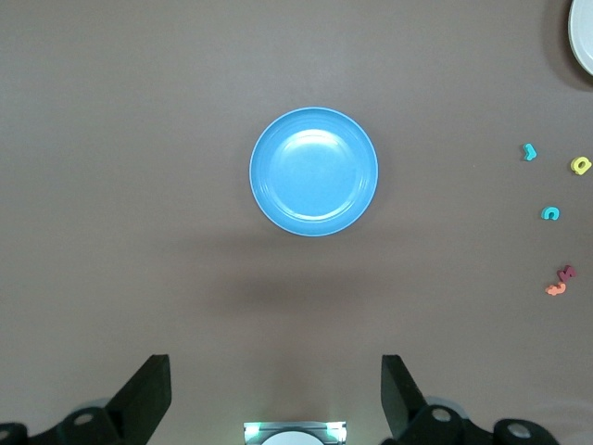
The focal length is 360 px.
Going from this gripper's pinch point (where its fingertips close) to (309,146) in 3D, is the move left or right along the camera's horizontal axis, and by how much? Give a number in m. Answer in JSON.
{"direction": "right", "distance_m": 0.027}

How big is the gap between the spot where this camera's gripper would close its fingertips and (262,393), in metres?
0.557

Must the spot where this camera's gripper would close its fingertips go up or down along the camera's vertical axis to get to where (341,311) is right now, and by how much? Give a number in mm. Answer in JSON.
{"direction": "down", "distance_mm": 87}

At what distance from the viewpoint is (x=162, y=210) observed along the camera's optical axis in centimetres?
58.4

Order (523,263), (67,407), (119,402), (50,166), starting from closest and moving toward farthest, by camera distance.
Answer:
(119,402)
(50,166)
(523,263)
(67,407)

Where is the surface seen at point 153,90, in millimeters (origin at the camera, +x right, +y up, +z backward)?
(-223, 207, -544)

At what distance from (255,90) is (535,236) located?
0.519m

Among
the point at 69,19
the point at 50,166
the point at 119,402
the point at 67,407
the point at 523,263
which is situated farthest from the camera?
the point at 67,407

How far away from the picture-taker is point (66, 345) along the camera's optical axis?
0.636m

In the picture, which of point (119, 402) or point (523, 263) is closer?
point (119, 402)

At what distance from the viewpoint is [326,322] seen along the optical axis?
2.065 feet

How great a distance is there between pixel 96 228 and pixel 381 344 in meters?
0.526

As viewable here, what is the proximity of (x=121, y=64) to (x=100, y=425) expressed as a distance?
0.569m

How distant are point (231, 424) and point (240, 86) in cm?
60.3

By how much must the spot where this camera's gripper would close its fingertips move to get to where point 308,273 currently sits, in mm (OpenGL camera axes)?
(25, -18, -445)

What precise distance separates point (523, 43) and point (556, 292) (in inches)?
16.30

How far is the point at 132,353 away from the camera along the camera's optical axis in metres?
0.641

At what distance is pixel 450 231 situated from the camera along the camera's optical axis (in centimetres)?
59.7

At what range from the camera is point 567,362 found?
652mm

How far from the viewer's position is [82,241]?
59.4 cm

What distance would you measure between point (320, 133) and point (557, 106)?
14.71 inches

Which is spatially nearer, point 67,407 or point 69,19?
point 69,19

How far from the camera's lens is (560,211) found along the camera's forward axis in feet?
1.942

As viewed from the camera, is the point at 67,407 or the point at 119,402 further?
the point at 67,407

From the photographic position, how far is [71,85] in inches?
21.32

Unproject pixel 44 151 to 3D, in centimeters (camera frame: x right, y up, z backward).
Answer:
(-40.3, 11.8, -56.2)

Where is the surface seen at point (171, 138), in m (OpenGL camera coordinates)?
(-0.199, 0.137, -0.560)
